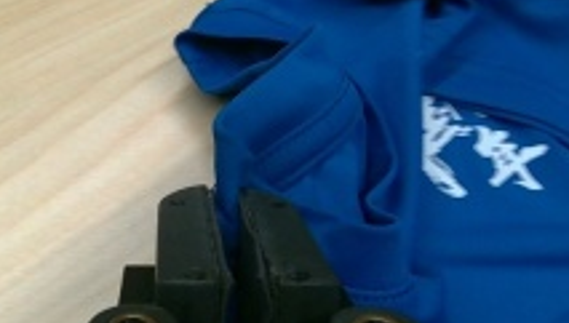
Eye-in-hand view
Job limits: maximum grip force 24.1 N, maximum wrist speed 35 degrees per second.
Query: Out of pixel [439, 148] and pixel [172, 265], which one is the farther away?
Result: pixel [439, 148]
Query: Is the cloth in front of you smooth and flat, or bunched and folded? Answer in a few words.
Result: bunched and folded
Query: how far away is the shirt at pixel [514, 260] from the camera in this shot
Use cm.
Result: 19.2
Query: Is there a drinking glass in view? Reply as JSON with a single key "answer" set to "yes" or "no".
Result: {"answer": "no"}
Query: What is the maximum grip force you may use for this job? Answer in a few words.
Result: 24.1 N
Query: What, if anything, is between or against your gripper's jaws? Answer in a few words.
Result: blue fabric
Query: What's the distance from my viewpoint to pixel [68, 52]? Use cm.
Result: 20.4
